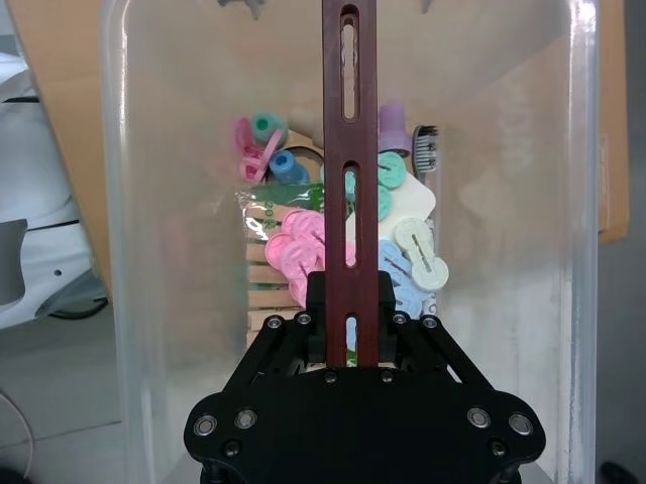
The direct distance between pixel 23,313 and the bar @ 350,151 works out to 0.728 m.
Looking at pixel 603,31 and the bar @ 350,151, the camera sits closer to the bar @ 350,151.
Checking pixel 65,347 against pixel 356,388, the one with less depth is pixel 356,388.
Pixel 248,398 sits 0.116 m from the camera.
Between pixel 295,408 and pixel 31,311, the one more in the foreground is pixel 295,408.
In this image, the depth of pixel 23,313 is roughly 0.647 m.
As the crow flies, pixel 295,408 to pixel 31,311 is 0.721 m.
